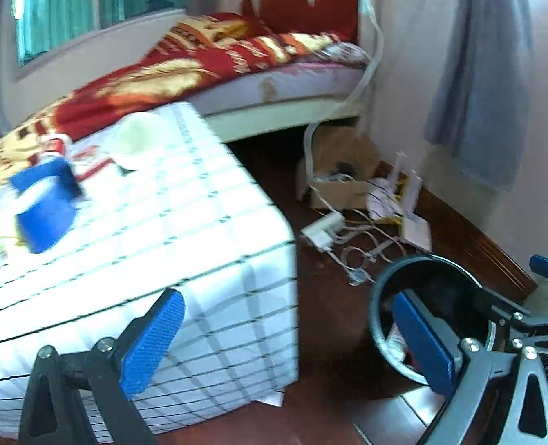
distance camera the tabletop at [195, 203]
[cm]
21.1 cm
Work out whether the spot at pixel [288, 139] or the spot at pixel [204, 208] is the more distant one.
the spot at pixel [288, 139]
closer to camera: the spot at pixel [363, 365] or the spot at pixel [378, 381]?
the spot at pixel [378, 381]
Identify the one closer to the camera: the spot at pixel [447, 94] or the spot at pixel [353, 110].
the spot at pixel [447, 94]
